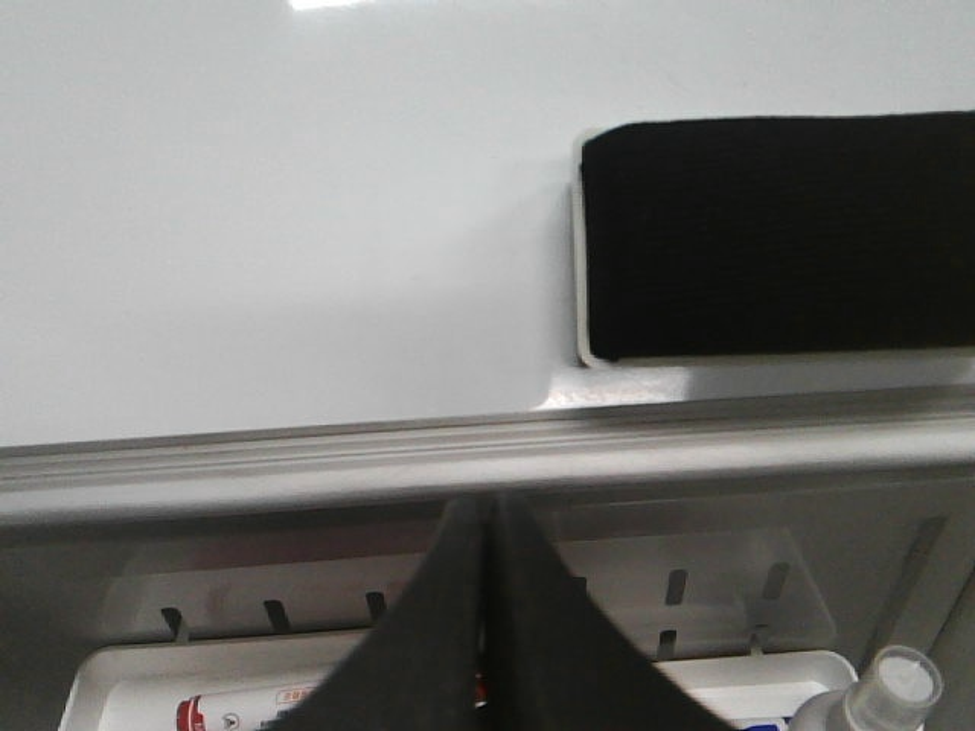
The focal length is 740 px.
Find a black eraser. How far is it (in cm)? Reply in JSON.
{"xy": [779, 235], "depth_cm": 16.5}
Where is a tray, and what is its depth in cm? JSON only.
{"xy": [122, 676], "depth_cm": 29.5}
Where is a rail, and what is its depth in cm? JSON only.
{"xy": [488, 451], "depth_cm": 19.1}
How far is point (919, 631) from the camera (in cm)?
31.5
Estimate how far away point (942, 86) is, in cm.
19.7
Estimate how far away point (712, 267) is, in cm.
16.5
